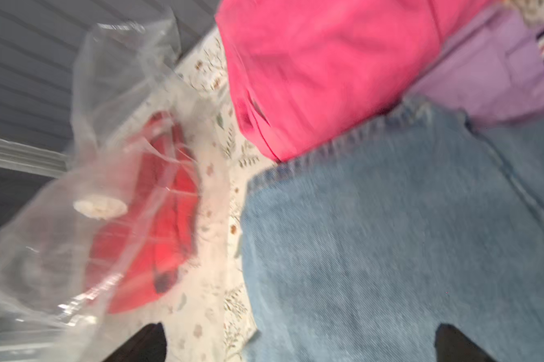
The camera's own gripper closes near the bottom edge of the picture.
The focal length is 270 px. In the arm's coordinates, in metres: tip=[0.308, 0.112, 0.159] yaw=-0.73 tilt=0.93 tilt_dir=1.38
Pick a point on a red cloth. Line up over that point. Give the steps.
Red cloth: at (337, 20)
Spot straight below the gripper: (389, 314)
Error right in the image: about -0.021 m
Error up in the image: about 0.207 m
Image right, in the arm's axes = (cos(yaw), sin(yaw)) = (cos(-0.73), sin(-0.73)) = (0.745, -0.667)
Image up, in the arm's axes = (-sin(yaw), cos(yaw)) = (0.667, 0.745)
Move = error right * image right + error up * image up = -0.021 * (0.745, -0.667) + 0.207 * (0.667, 0.745) = (0.122, 0.168) m
Target = tip + move = (0.308, 0.112) + (0.122, 0.168) = (0.430, 0.280) m
Length of the move = sqrt(0.122^2 + 0.168^2) = 0.208 m
Lined up before the move (within 0.02 m)? 0.208 >= 0.02, so no
